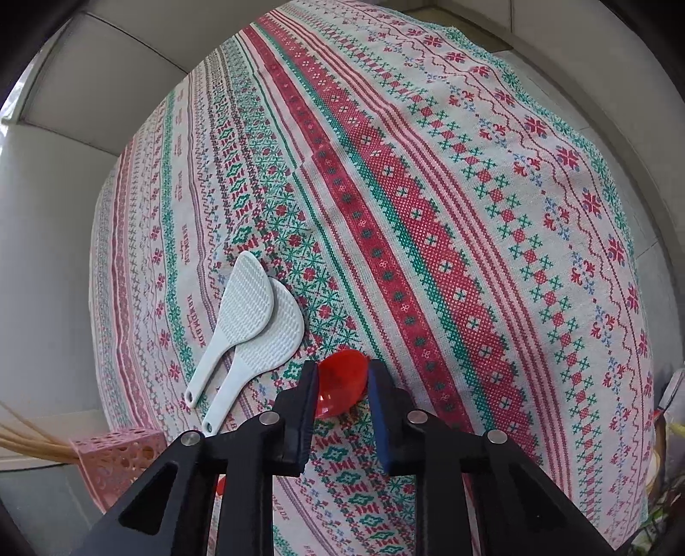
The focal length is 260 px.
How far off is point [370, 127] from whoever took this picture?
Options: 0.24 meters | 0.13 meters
0.13 meters

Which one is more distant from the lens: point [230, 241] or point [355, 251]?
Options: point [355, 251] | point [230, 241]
point [230, 241]

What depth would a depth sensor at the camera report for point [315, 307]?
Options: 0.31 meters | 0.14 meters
0.14 meters

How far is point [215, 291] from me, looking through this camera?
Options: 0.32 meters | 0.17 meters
0.17 meters

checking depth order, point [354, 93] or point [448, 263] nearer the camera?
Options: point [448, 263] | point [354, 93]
point [448, 263]

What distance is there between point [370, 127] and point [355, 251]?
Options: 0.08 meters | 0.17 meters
0.08 meters

